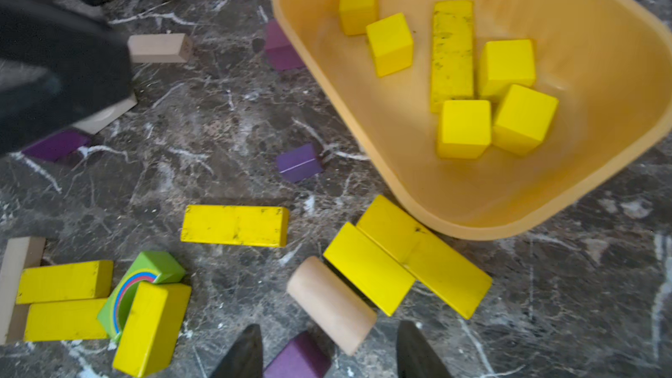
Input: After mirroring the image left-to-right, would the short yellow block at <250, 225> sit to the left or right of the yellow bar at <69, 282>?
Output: Left.
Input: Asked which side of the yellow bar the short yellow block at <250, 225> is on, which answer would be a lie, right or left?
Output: Left.
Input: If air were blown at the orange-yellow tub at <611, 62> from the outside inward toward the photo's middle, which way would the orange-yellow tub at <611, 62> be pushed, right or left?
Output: Left.
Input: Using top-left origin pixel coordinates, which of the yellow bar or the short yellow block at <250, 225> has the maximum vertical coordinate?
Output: The yellow bar.
